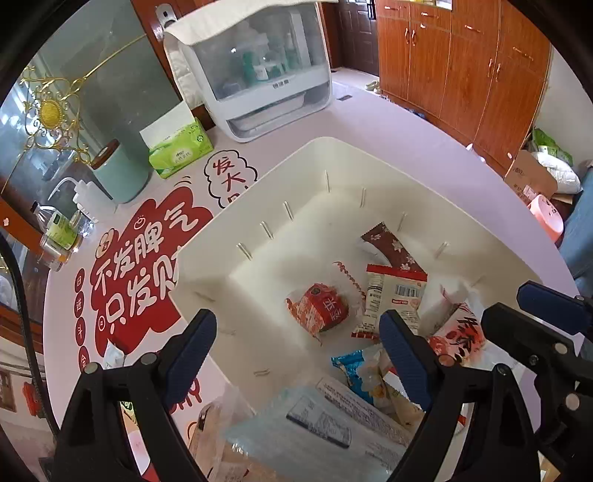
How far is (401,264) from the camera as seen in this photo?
227 millimetres

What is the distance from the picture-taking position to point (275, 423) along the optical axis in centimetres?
9.7

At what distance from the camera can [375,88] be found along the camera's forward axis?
1.729 meters

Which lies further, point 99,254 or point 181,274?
point 99,254

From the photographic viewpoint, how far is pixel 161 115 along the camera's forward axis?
41.5 centimetres

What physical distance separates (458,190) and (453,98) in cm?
152.5

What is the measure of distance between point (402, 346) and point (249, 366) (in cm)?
15.7

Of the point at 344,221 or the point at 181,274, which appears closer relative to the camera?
the point at 181,274

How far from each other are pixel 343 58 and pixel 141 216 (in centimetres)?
317.4

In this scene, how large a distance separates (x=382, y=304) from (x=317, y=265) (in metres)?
0.089

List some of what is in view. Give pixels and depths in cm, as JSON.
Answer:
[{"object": "red-printed mat", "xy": [145, 252], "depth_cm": 33.1}, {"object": "pale blue packet", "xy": [319, 426], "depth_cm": 10.3}, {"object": "white plastic bin", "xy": [326, 155], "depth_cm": 25.5}, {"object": "green canister", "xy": [117, 172], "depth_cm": 35.2}, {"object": "white cabinet box", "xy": [259, 70], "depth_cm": 30.0}, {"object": "tissue pack", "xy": [182, 144], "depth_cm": 37.8}]

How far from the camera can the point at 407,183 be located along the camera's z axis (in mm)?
199

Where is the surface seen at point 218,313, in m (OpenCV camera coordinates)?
(-0.087, 0.071, 0.244)

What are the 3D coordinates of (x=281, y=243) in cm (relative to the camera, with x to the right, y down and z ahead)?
(-1.7, -1.0, 28.0)

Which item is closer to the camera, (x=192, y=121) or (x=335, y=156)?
(x=335, y=156)

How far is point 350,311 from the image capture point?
0.731 ft

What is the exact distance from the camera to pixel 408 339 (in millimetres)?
81

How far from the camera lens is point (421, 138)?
0.336 m
